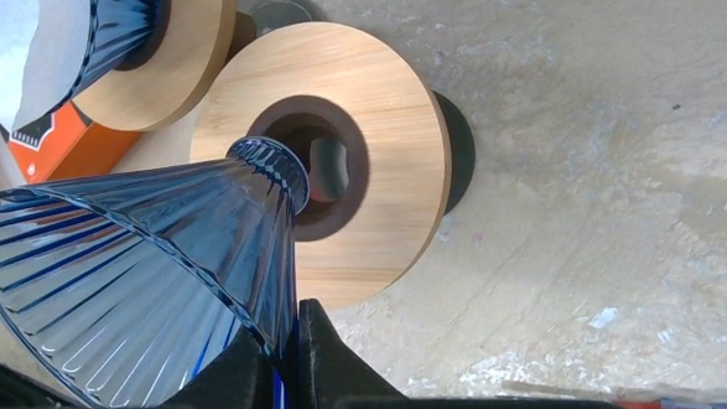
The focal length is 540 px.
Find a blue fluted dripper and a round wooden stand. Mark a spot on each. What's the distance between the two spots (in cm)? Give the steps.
Blue fluted dripper: pixel (133, 264), depth ≈ 16.4 cm
Round wooden stand: pixel (318, 82), depth ≈ 22.2 cm
Gap across the image ≈ 9.4 cm
Depth gap = 22.2 − 16.4 = 5.8 cm
Straight-line distance = √(gap across the image² + depth gap²) = √(9.4² + 5.8²) = 11.0 cm
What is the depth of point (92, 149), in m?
0.454
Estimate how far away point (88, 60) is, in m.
0.207
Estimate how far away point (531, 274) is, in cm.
32.5
